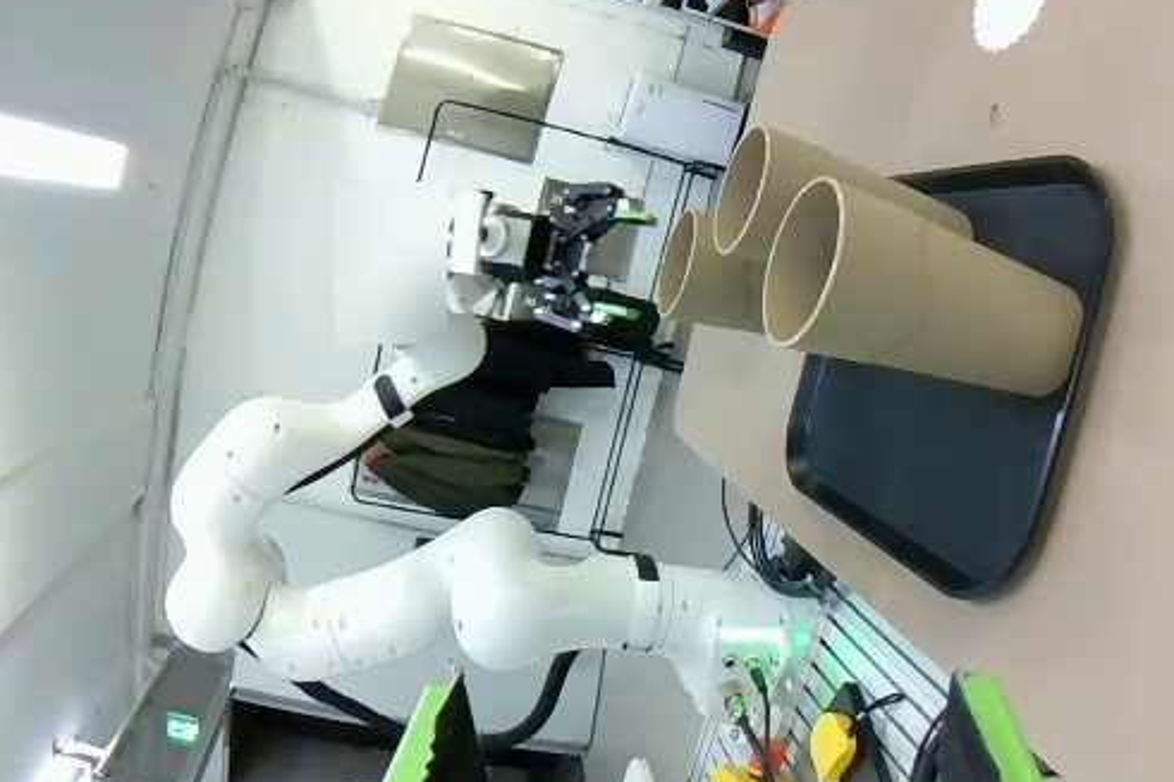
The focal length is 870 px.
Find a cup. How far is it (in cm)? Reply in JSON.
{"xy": [871, 283], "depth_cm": 38.2}
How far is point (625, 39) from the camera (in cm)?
407.6
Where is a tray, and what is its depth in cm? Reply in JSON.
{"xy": [948, 489], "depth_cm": 53.2}
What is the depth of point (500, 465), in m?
3.918
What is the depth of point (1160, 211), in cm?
38.9
